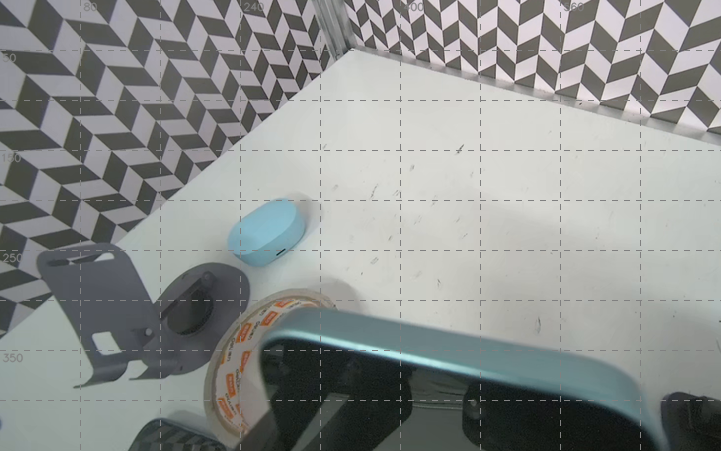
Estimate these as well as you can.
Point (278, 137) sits 16 inches from the camera.
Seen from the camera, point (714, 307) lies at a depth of 7 inches.
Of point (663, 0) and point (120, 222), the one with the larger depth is point (120, 222).
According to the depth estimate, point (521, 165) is 11 inches from the camera.
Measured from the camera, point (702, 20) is 8 inches away.
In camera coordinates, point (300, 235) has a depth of 12 inches.
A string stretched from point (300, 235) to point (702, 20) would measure 14 inches.
